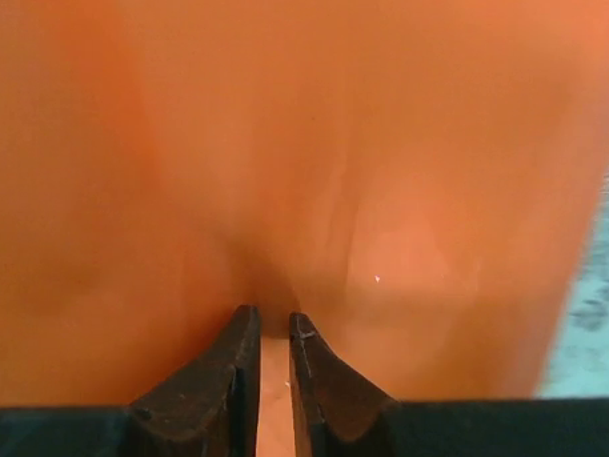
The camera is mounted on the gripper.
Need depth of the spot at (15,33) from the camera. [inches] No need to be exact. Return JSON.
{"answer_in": 5}
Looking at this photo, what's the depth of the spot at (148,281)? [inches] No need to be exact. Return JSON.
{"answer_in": 6}
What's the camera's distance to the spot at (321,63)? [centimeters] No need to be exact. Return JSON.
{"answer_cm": 15}
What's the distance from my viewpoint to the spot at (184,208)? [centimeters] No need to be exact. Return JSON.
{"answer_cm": 14}
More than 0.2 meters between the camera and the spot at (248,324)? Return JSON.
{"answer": false}
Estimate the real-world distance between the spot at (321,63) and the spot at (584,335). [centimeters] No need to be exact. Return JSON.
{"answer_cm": 20}
